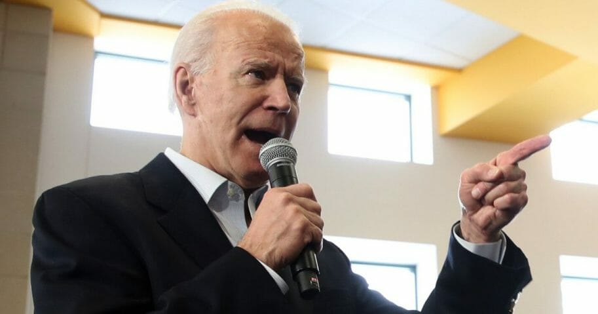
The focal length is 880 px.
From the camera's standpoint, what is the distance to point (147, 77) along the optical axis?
636 centimetres

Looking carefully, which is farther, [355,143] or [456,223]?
[355,143]

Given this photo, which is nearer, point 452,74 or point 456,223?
point 456,223

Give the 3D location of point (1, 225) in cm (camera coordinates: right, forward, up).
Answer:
(-176, 519, -41)

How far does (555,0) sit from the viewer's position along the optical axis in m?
5.03

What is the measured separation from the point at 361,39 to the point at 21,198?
2.60 metres

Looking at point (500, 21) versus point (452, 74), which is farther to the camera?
point (452, 74)

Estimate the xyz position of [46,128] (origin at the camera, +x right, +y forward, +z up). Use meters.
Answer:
(-1.65, 5.72, 0.19)

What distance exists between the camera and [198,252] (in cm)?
164

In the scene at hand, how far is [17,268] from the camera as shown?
5.17 metres

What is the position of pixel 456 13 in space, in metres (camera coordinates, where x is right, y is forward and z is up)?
(1.06, 5.92, 0.97)

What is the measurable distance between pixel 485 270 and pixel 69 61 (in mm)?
4693

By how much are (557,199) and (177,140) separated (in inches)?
122

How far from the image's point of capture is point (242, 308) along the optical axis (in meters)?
1.42

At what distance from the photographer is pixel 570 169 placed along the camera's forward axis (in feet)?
24.5

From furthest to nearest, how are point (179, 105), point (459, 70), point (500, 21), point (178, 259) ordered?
point (459, 70) → point (500, 21) → point (179, 105) → point (178, 259)

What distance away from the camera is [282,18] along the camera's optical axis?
204cm

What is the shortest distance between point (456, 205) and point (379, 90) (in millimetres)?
1129

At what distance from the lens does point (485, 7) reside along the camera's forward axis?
516cm

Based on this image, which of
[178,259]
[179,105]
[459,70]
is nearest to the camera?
[178,259]

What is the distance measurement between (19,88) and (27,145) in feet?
1.27

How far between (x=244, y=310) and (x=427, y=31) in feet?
16.4

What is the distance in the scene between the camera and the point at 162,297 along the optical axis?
1.42 metres
